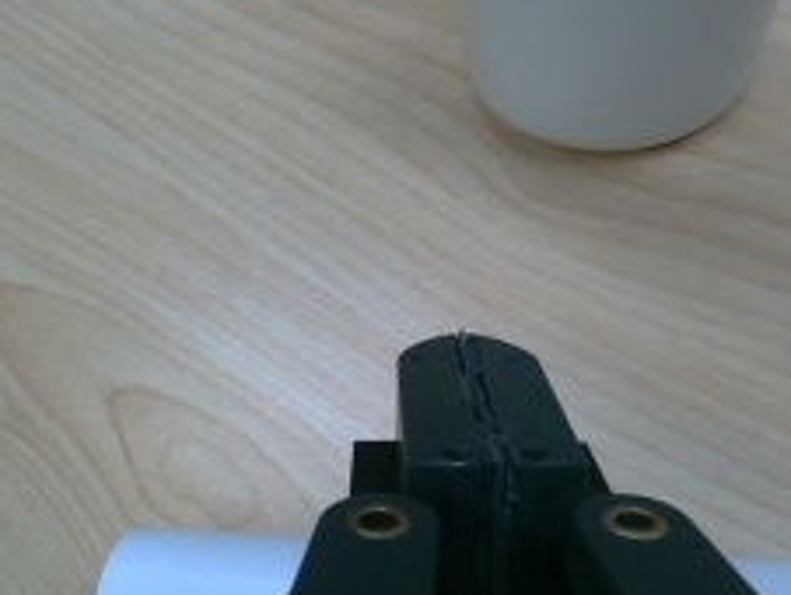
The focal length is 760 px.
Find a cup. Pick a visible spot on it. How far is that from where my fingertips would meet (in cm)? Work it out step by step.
Where the fingertips would meet: pixel (457, 393), depth ≈ 11.2 cm
Cup: pixel (617, 15), depth ≈ 14.4 cm
Ahead = object depth - fingertip depth = 14.4 - 11.2 = 3.2 cm
Right of the fingertips ≈ 3.3 cm
Down from the fingertips ≈ -7.0 cm
Straight-line distance = sqrt(ahead^2 + right^2 + down^2) = sqrt(3.2^2 + 3.3^2 + (-7.0)^2) = 8.4 cm
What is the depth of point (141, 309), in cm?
17.5
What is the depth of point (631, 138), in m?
0.17
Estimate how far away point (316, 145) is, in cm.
19.4
